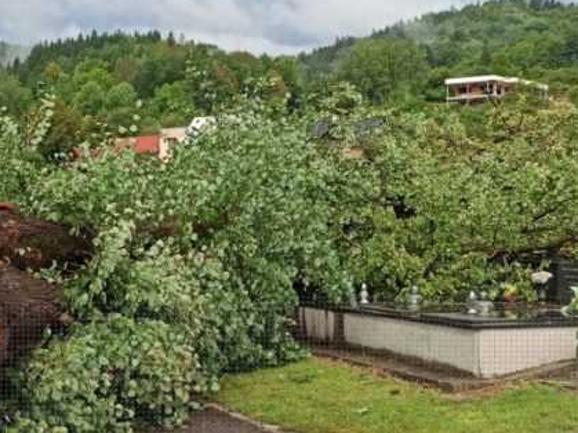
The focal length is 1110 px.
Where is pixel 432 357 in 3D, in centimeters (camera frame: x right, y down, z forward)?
(149, 149, 1199)

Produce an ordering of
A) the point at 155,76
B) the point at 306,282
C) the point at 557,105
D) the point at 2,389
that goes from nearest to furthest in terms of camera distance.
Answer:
1. the point at 2,389
2. the point at 306,282
3. the point at 557,105
4. the point at 155,76

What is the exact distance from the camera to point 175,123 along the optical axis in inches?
1355

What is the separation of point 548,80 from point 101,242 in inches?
2528

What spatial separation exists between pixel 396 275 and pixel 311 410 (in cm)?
405

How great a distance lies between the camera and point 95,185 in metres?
10.1

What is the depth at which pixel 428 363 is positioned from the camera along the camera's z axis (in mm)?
12027

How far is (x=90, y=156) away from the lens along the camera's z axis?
11.3 m

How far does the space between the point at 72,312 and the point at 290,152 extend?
4.67 meters

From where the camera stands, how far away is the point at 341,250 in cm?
1462

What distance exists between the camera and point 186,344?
10.1m

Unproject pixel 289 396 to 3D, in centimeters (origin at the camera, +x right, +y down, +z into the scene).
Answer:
(0, 174, 1079)

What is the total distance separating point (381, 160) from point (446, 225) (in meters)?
2.14

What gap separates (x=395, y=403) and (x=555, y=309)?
3.02m

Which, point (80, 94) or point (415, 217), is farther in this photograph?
point (80, 94)

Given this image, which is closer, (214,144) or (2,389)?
(2,389)

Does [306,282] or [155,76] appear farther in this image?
[155,76]

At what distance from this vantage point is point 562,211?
14122mm

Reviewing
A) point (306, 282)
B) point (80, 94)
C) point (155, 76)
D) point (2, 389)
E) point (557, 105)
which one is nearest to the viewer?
point (2, 389)

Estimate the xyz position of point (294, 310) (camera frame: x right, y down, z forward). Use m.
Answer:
(0.07, 1.23, 14.58)

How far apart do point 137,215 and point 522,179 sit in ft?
19.9

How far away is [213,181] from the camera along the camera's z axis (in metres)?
12.2

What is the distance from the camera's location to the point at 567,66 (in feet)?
274
